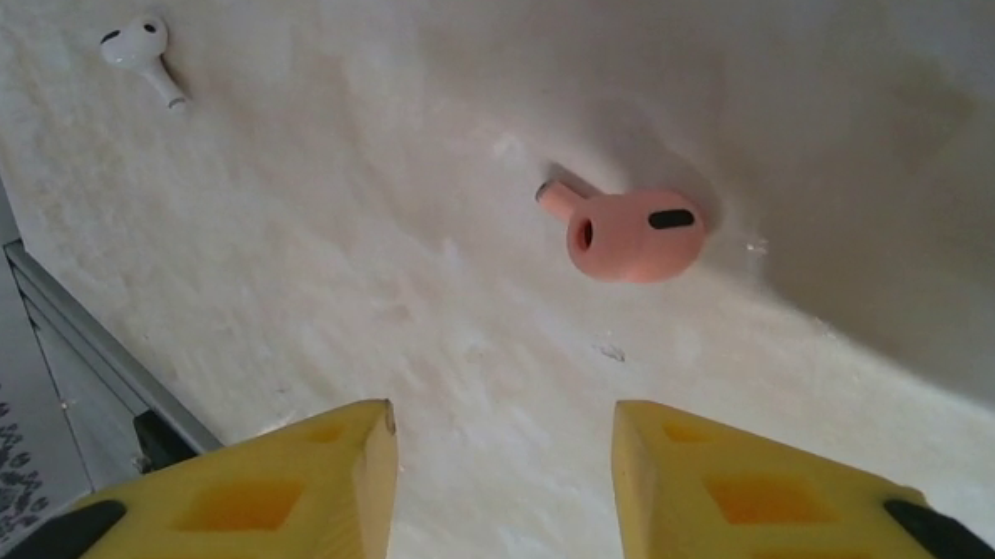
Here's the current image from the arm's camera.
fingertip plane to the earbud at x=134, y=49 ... 5.2 inches.
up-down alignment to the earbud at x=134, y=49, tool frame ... Up 0.8 inches.
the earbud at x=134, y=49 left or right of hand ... Left.
